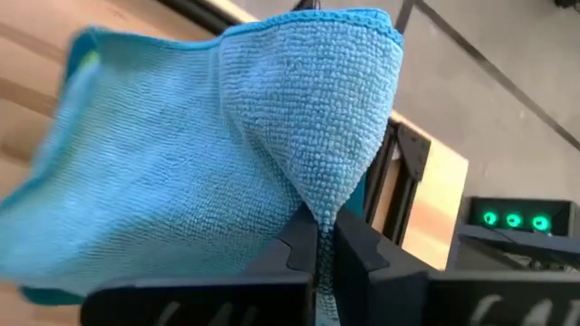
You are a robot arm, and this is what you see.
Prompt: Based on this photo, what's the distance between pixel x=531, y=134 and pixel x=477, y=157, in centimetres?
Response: approximately 64.4 centimetres

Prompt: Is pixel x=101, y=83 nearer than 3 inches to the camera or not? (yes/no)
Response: no

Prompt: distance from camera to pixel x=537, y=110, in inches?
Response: approximately 80.6 inches

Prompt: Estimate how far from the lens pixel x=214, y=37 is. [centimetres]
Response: approximately 31.1 centimetres

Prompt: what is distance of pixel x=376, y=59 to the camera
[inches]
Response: approximately 3.8 inches

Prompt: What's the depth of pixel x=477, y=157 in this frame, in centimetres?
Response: approximately 170.0 centimetres

